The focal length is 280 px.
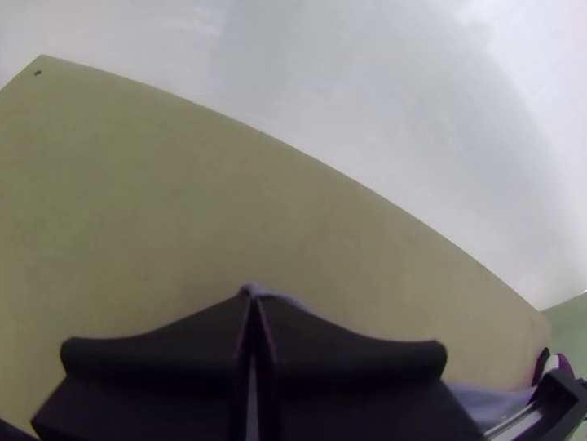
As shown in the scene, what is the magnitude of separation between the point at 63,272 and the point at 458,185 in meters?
0.484

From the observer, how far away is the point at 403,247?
25.4 cm

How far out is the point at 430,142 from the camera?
0.341 metres

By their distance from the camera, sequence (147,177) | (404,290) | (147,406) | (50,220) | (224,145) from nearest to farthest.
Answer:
(147,406), (50,220), (147,177), (224,145), (404,290)

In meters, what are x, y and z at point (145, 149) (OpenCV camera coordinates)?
(-0.100, -0.050, 0.170)

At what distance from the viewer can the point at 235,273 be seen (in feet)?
0.544

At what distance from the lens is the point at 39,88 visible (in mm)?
141

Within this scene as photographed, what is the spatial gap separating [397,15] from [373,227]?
0.217 metres

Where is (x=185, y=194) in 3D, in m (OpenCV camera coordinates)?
(-0.069, -0.017, 0.171)

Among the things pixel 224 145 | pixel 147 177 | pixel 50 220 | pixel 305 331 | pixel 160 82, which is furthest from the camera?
pixel 160 82

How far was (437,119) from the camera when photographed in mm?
310

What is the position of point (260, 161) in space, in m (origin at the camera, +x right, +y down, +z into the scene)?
(-0.025, -0.046, 0.213)

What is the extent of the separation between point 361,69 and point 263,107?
13.3 centimetres

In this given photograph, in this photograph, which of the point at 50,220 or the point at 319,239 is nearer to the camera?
the point at 50,220

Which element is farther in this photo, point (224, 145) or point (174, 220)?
point (224, 145)

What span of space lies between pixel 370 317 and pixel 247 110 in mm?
284

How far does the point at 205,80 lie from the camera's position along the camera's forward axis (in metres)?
0.310

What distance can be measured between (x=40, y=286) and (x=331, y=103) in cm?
33.8

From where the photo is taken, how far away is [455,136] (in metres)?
0.323

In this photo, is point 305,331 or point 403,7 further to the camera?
point 403,7

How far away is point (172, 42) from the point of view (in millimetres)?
265

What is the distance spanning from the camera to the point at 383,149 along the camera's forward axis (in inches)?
14.41

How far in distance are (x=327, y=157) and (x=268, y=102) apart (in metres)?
0.114
